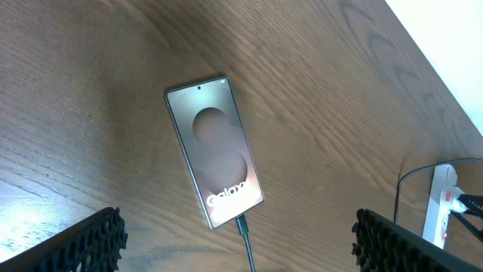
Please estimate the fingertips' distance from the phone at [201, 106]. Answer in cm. approximately 19.4 centimetres
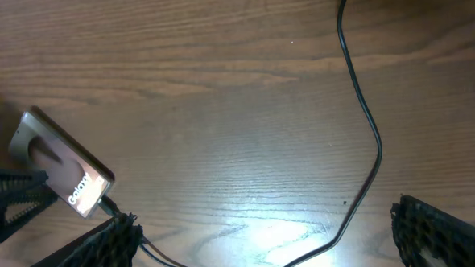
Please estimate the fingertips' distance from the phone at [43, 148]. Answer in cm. approximately 40.6 centimetres
